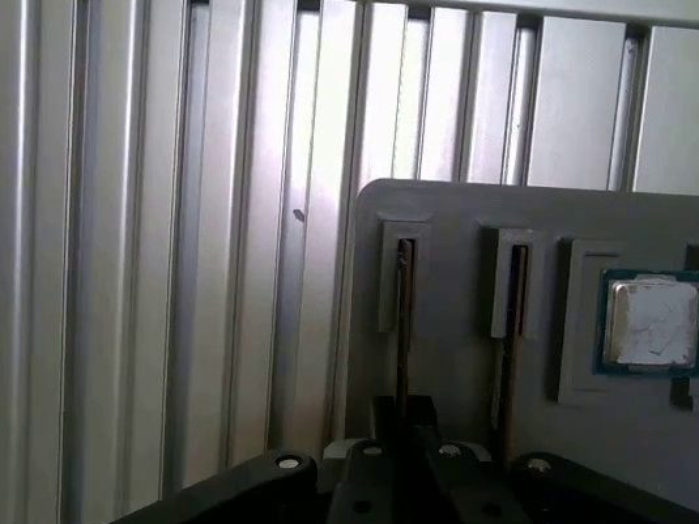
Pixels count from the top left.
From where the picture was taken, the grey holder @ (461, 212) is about 7.0 inches away.
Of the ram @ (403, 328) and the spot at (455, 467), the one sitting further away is the ram @ (403, 328).
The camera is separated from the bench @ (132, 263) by 7.6 inches.
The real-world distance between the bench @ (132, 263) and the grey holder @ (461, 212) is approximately 4.8 inches.
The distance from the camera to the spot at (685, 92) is 7.2 inches.
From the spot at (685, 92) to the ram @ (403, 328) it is 5.2 inches.
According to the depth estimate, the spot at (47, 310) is 7.6 inches from the camera.
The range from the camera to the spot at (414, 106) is 7.3 inches.
